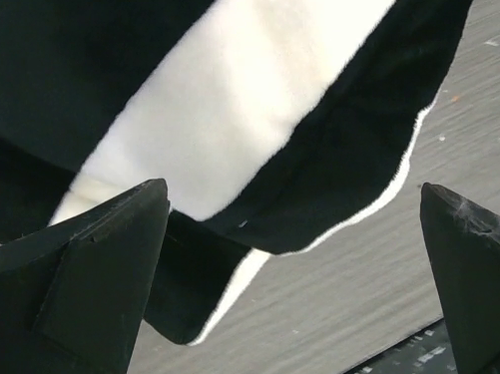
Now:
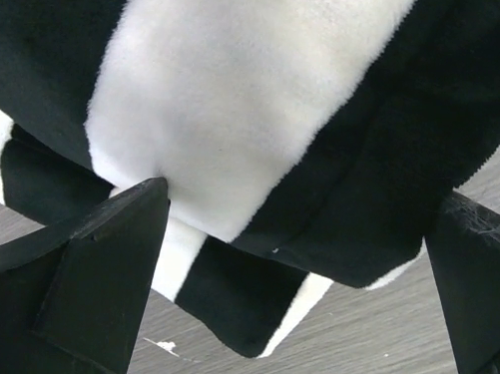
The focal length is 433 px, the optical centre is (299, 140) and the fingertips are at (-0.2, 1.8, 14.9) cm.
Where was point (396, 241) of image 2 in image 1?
[341, 199]
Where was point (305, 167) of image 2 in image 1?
[285, 151]
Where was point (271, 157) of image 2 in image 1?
[255, 146]
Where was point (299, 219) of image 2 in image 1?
[276, 190]
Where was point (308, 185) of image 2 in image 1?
[286, 163]
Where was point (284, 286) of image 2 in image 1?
[221, 271]
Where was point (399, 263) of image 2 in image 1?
[333, 224]
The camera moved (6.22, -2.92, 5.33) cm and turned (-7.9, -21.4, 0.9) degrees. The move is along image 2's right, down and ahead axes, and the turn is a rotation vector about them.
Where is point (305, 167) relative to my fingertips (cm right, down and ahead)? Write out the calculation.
Same point in image 1: (285, 151)
Lens distortion: small
With the camera's turn undone = (285, 151) rotated by (7.9, 21.4, -0.9) degrees = (453, 88)
Parallax in x = 453 - 305 = 148 px
Pixels from centre = 453 - 299 = 154 px
Depth = (focal length × move right - pixels from centre × move ahead) / parallax = (433 × 6.22 - 154 × 5.33) / 148 = (2693.26 - 820.82) / 148 = 1872.44 / 148 = 12.7 cm
Right of the camera = (x - centre x) × depth / focal length = (305 - 299) × 12.7 / 433 = 0.2 cm
Down from the camera = (y - centre y) × depth / focal length = (167 - 140) × 12.7 / 433 = 0.8 cm
From the fingertips = (right, down, depth) - fingertips = (0.2, 0.8, 12.7) - (-0.2, 1.8, 14.9) = (0.4, -1.0, -2.2) cm
Between the fingers? no
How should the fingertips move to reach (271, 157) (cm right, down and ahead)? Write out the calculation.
Same point in image 1: (255, 146)
Lens distortion: small
With the camera's turn undone = (255, 146) rotated by (7.9, 21.4, -0.9) degrees = (420, 84)
Parallax in x = 420 - 271 = 149 px
Pixels from centre = 420 - 299 = 121 px
Depth = (focal length × move right - pixels from centre × move ahead) / parallax = (433 × 6.22 - 121 × 5.33) / 149 = (2693.26 - 644.93) / 149 = 2048.33 / 149 = 13.7 cm
Right of the camera = (x - centre x) × depth / focal length = (271 - 299) × 13.7 / 433 = -0.9 cm
Down from the camera = (y - centre y) × depth / focal length = (157 - 140) × 13.7 / 433 = 0.5 cm
From the fingertips = (right, down, depth) - fingertips = (-0.9, 0.5, 13.7) - (-0.2, 1.8, 14.9) = (-0.7, -1.3, -1.2) cm
Between the fingers? maybe
